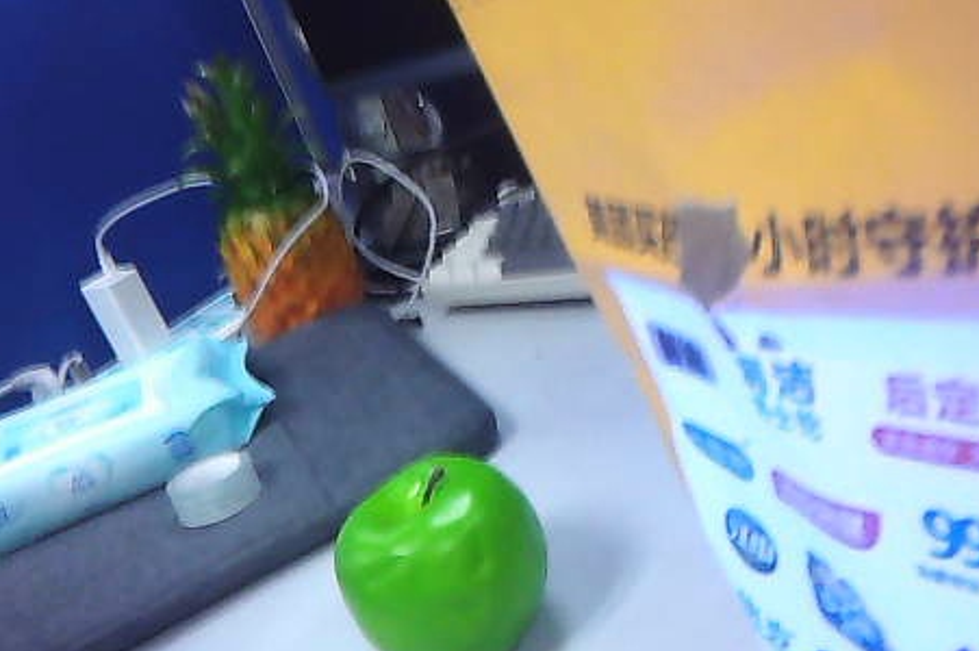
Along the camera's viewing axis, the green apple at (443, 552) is 36 cm out.
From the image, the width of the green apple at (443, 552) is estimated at 8 cm.
